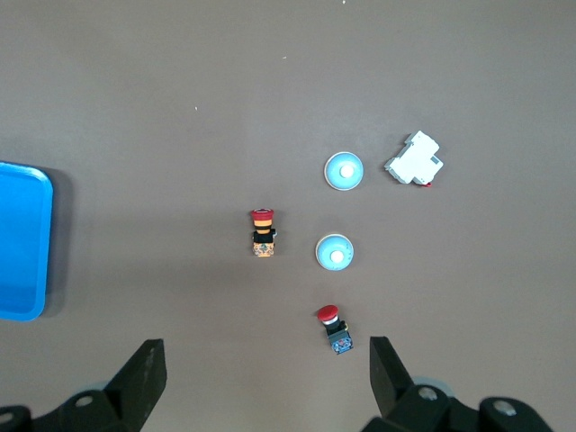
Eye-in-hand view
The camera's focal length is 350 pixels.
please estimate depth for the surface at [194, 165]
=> I'd estimate 23.1 inches.
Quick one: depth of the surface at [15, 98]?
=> It's roughly 22.5 inches from the lens.
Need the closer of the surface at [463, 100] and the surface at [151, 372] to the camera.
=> That's the surface at [151, 372].
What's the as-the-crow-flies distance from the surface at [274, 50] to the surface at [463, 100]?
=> About 12.7 inches apart.
